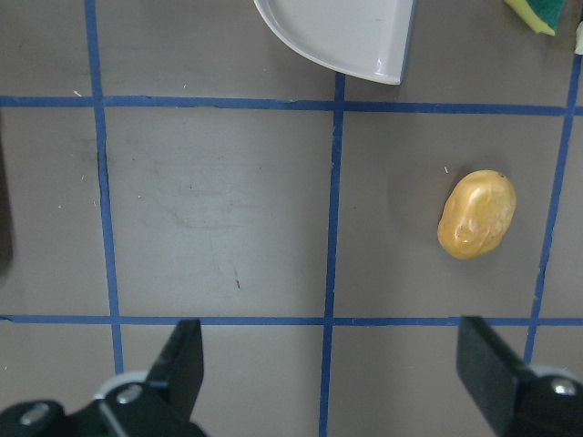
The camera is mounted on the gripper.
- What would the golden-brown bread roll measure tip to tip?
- 9.2 centimetres.
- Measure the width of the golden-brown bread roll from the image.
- 6.3 centimetres.
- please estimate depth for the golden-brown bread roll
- 40.8 centimetres.
